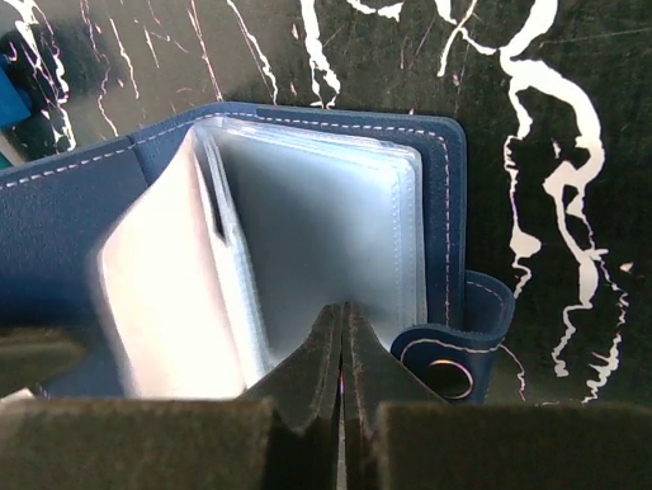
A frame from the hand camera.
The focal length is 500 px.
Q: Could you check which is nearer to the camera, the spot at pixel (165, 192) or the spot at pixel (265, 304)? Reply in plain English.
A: Measured from the camera, the closer of the spot at pixel (165, 192) and the spot at pixel (265, 304) is the spot at pixel (165, 192).
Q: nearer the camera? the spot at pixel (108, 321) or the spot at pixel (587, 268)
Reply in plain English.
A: Of the spot at pixel (108, 321) and the spot at pixel (587, 268), nearest the camera position is the spot at pixel (587, 268).
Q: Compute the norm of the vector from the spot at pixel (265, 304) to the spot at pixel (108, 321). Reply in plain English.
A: Going straight from the spot at pixel (265, 304) to the spot at pixel (108, 321) covers 51 millimetres.
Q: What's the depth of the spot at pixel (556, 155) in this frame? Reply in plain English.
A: The z-distance from the camera to the spot at pixel (556, 155) is 99 millimetres.
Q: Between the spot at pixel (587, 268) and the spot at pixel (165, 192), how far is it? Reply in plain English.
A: The vector from the spot at pixel (165, 192) to the spot at pixel (587, 268) has a length of 116 millimetres.
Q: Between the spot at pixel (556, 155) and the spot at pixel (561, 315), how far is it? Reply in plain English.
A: The direct distance between the spot at pixel (561, 315) and the spot at pixel (556, 155) works out to 41 millimetres.
